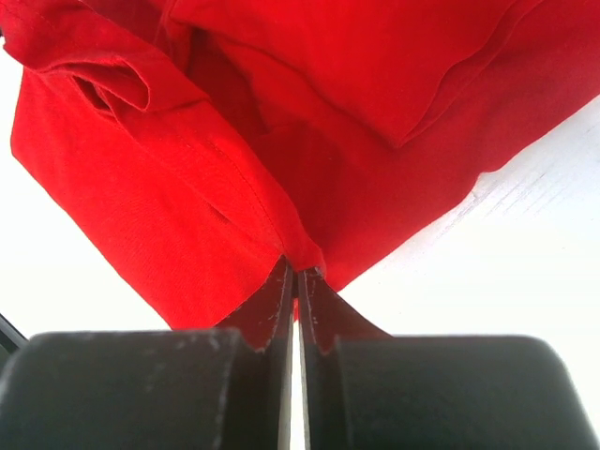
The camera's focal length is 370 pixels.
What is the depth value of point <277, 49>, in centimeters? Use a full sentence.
Point <277, 49> sits 19.8 centimeters from the camera.
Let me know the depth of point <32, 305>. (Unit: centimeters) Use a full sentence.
The camera is separated from point <32, 305> by 34.8 centimeters.
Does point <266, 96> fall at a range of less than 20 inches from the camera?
Yep
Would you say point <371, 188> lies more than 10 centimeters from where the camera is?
Yep
